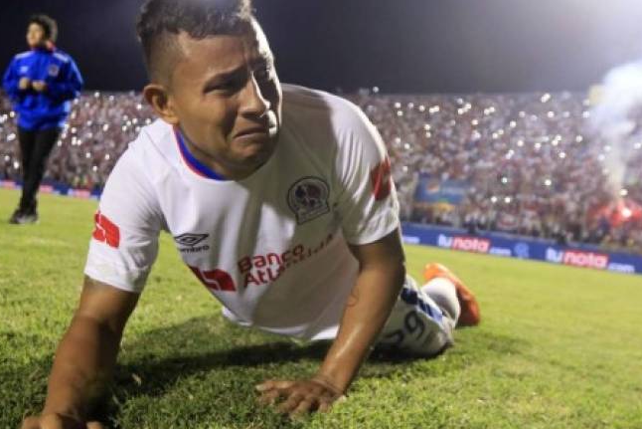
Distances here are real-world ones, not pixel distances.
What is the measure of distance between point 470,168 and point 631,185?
6867 mm

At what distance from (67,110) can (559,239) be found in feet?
61.6

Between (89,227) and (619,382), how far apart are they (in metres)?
7.71

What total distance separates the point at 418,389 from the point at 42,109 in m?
6.39

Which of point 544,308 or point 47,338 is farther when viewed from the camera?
point 544,308

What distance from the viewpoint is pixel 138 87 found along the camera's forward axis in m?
49.5

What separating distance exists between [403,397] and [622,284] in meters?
11.3

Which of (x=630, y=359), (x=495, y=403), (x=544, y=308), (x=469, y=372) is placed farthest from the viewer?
(x=544, y=308)

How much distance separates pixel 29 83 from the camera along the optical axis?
7.14 m

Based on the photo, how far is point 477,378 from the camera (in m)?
2.94

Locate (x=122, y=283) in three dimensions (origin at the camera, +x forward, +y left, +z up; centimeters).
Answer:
(201, 68, -23)

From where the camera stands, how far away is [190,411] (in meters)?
1.94

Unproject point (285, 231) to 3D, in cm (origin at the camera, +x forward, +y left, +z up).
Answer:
(234, 14, -7)

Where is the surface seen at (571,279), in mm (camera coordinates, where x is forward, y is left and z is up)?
(11849, -4798, -1248)

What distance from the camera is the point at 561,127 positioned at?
3006 centimetres

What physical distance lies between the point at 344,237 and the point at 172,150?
808 millimetres

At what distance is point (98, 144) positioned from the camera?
36.7 meters

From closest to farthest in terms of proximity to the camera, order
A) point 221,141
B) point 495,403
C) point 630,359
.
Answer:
point 221,141 < point 495,403 < point 630,359

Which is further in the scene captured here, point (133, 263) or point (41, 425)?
point (133, 263)

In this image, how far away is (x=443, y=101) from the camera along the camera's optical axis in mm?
34468

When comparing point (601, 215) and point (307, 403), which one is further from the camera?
point (601, 215)

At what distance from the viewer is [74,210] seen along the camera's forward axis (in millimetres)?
13345

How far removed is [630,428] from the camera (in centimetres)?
242
